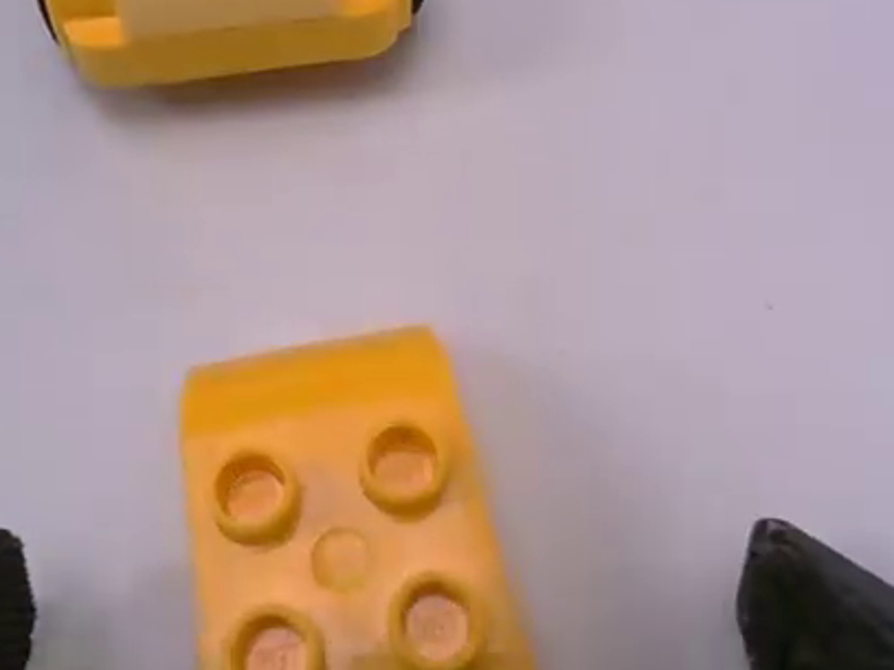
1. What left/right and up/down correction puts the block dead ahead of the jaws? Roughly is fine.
Left 3mm; up 8mm
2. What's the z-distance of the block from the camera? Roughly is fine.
85mm
